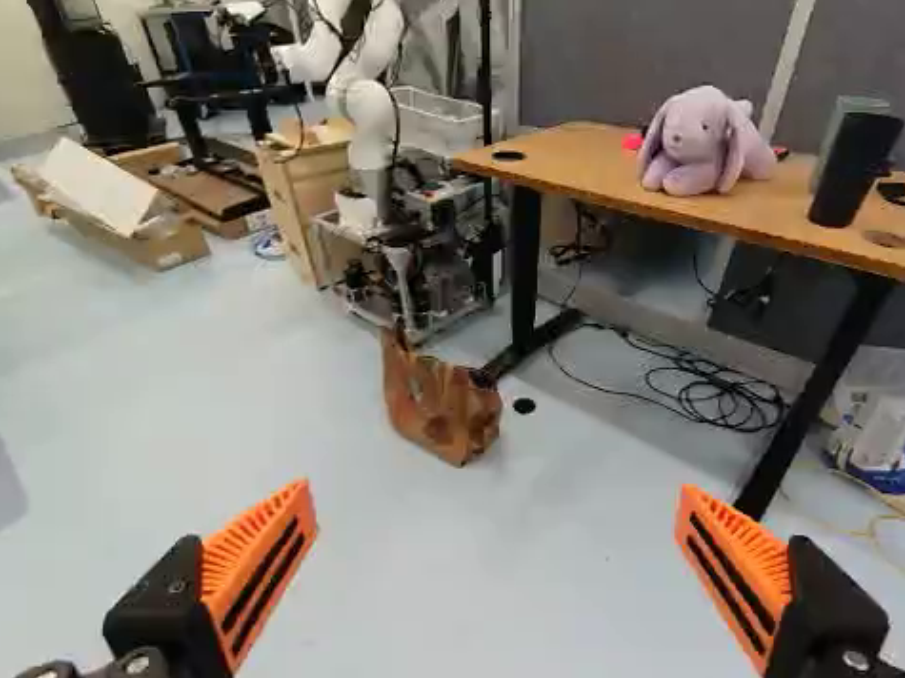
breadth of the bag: 373 millimeters
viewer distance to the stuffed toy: 824 millimeters
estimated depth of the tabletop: 1088 millimeters
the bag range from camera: 1230 millimeters
